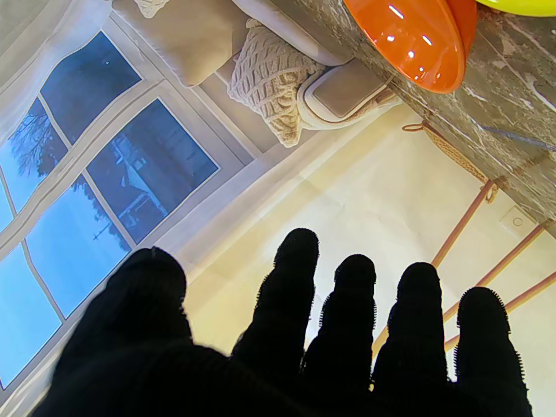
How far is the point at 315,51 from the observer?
590 mm

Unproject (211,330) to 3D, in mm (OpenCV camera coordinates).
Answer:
(-104, 195, 516)

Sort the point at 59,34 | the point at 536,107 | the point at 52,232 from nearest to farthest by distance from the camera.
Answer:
the point at 536,107 → the point at 52,232 → the point at 59,34

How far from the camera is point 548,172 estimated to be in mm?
298

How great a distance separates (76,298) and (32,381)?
0.554ft

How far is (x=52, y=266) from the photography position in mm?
661

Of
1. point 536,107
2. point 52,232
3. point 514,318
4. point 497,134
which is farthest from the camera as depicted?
point 52,232

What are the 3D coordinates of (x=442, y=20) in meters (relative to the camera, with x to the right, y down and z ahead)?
(0.126, -0.144, 0.230)

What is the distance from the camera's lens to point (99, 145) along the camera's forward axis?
67.9cm

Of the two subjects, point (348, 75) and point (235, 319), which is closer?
point (235, 319)

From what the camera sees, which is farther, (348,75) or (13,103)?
(13,103)

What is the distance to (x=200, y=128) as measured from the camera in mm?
617

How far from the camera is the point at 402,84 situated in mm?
453

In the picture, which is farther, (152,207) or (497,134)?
(152,207)

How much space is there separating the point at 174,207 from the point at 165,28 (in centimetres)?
40.9

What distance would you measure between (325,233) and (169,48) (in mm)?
517

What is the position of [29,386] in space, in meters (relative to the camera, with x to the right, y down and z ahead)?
(-0.450, 0.325, 0.618)

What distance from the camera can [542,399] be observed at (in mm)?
368

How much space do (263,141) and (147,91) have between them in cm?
27.8

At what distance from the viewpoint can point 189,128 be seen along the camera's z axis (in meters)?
0.624

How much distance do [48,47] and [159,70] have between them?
32.0 centimetres

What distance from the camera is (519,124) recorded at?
0.281m

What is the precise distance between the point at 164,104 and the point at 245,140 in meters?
0.195
